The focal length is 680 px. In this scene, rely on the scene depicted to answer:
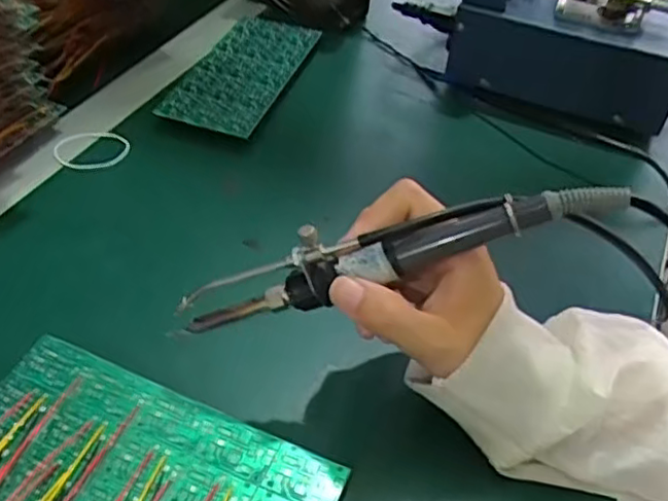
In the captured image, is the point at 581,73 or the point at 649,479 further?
the point at 581,73

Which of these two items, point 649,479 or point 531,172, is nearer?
point 649,479

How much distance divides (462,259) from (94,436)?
0.190m

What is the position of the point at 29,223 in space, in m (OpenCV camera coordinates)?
(-0.195, -0.017, 0.426)

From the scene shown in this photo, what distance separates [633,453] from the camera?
314 mm

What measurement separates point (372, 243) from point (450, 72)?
316 millimetres

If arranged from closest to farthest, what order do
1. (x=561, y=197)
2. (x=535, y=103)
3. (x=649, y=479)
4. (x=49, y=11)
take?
1. (x=561, y=197)
2. (x=649, y=479)
3. (x=49, y=11)
4. (x=535, y=103)

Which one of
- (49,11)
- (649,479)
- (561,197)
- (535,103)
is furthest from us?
(535,103)

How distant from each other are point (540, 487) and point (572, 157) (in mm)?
273

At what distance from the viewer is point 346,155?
0.527m

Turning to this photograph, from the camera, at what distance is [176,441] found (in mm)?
316

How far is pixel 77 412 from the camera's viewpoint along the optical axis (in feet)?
1.055

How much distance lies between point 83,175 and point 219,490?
0.260 meters

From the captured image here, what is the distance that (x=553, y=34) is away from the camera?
0.522 meters

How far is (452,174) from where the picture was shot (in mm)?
529

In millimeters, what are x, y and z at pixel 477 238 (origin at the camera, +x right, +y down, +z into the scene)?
(61, -5, 291)

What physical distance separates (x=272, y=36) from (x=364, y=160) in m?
0.158

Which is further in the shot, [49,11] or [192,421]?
[49,11]

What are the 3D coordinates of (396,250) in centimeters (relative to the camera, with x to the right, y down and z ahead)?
(2.7, 0.0, 29.8)

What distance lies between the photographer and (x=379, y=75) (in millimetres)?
598

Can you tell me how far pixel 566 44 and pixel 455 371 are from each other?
324 millimetres

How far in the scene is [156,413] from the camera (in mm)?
326

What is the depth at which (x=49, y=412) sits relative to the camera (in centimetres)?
32.0
